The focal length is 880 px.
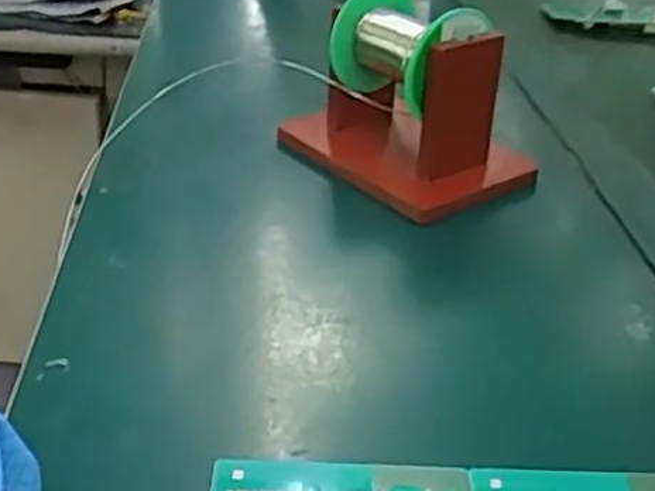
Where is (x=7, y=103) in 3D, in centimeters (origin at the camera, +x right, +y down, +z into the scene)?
(-38.8, -17.2, 105.4)

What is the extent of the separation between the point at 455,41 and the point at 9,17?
593 millimetres

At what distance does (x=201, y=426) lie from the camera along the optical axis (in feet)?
1.125

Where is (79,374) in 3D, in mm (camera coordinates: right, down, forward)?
(-102, 53, 361)

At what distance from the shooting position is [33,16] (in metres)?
0.910

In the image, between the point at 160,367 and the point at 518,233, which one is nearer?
the point at 160,367

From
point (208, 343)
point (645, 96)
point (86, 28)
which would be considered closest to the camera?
point (208, 343)

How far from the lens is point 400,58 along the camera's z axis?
0.522m

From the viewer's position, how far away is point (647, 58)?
2.653 ft

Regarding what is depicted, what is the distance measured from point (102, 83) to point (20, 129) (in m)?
0.122

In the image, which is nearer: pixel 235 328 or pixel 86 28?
pixel 235 328

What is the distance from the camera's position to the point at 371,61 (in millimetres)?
537

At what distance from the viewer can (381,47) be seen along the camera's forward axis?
1.723 ft

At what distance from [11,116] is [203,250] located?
2.381 ft

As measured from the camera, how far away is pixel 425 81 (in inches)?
18.69

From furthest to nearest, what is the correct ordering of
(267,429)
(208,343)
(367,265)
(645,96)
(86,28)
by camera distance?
(86,28), (645,96), (367,265), (208,343), (267,429)

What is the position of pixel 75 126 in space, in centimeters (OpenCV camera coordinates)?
(-30.8, -14.6, 106.5)

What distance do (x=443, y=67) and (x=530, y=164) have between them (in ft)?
0.329

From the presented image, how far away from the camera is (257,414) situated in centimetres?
34.8

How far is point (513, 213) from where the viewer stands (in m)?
0.515

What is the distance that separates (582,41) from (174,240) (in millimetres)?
541

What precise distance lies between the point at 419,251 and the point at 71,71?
701mm

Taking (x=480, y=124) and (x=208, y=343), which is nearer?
(x=208, y=343)
